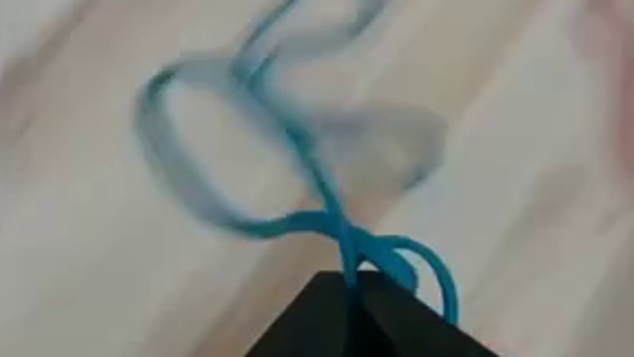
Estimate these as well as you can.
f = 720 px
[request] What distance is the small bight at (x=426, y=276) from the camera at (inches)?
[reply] 10.7 in
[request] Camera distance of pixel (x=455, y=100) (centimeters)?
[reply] 29.0 cm
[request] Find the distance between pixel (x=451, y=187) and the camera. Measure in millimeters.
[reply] 283 mm
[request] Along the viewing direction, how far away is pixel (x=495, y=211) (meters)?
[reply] 0.289 m
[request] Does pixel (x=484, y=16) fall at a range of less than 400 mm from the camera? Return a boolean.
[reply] true
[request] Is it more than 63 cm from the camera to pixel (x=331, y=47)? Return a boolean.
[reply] false
